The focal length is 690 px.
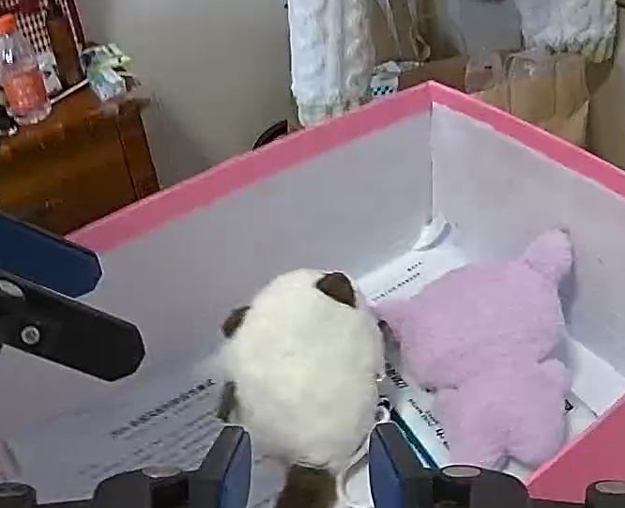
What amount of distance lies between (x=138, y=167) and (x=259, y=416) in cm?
88.9

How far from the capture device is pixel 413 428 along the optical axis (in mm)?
310

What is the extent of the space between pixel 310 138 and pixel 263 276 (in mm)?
76

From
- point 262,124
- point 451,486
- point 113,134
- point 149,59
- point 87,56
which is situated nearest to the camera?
point 451,486

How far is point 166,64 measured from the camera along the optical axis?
56.83 inches

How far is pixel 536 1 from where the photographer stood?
3.586ft

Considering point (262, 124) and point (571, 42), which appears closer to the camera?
point (571, 42)

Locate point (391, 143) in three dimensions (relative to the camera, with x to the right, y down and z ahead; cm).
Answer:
(4.3, -6.0, 37.6)

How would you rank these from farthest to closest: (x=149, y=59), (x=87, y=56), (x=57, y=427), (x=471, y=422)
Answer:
(x=149, y=59)
(x=87, y=56)
(x=57, y=427)
(x=471, y=422)

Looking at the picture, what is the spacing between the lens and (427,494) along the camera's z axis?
4.12 inches

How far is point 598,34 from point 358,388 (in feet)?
3.378

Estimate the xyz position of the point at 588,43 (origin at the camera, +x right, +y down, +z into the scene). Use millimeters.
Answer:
(473, -364, 1101)

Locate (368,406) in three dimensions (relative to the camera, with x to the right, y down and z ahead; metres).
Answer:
(0.024, 0.064, 0.292)

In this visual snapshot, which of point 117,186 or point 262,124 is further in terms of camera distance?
point 262,124

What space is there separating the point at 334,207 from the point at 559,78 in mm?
839

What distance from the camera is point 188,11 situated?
4.627ft

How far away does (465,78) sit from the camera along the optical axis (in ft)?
3.699

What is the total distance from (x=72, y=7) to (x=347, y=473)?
114.1 cm

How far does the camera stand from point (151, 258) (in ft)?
1.050

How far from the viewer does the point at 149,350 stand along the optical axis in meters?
0.344

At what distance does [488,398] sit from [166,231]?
161mm

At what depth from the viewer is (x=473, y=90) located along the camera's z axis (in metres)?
1.102

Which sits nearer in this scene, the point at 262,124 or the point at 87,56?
the point at 87,56
